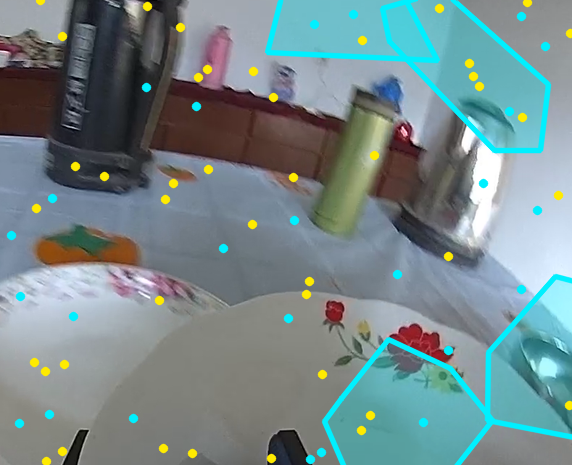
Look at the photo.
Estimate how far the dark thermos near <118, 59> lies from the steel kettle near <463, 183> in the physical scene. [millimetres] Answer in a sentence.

The distance separating the steel kettle near <463, 183> and the dark thermos near <118, 59> is roughly 490 mm.

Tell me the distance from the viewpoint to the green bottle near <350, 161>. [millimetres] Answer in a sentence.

From where the picture was taken, the green bottle near <350, 161> is about 541 mm away.

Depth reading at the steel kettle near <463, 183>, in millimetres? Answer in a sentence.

As far as I can tell, the steel kettle near <463, 183> is 634 mm from the camera.

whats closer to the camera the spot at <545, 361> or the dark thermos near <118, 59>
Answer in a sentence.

Between the spot at <545, 361> and the dark thermos near <118, 59>, the one that comes first in depth is the spot at <545, 361>.

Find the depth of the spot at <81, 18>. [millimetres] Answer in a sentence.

Along the camera's viewing axis, the spot at <81, 18> is 400 mm out.

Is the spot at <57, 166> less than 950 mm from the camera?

yes

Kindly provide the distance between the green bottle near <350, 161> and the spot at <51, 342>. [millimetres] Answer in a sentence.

The 3D distance between the green bottle near <350, 161> and the spot at <51, 342> comes to 416 mm.

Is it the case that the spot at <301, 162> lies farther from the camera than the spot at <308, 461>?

yes

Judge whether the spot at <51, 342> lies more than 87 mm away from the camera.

yes

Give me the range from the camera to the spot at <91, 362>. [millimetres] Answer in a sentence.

The scene depth at the spot at <91, 362> is 214 mm.

